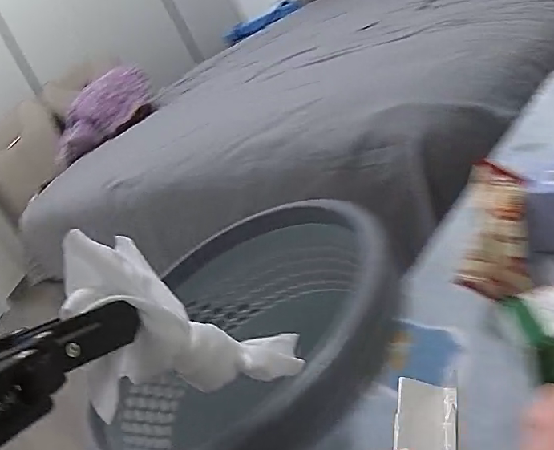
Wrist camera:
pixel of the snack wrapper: (491, 228)
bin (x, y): (337, 332)
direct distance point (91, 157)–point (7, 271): 1718 mm
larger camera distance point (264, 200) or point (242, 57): Point (242, 57)
